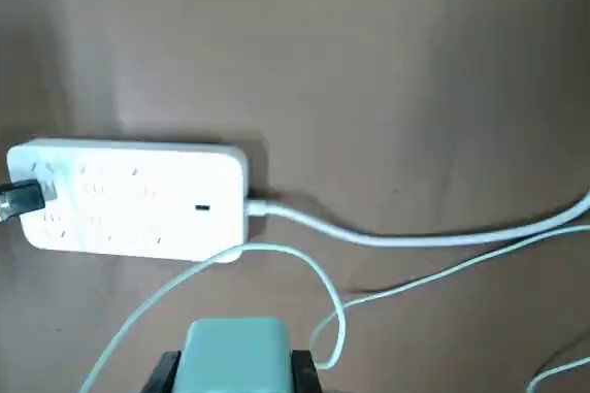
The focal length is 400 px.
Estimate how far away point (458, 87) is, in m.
0.275
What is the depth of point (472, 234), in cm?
31.6
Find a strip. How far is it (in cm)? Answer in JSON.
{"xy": [131, 197], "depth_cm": 30.2}
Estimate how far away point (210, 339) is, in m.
0.145
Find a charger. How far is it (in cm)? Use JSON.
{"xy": [234, 369], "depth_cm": 12.9}
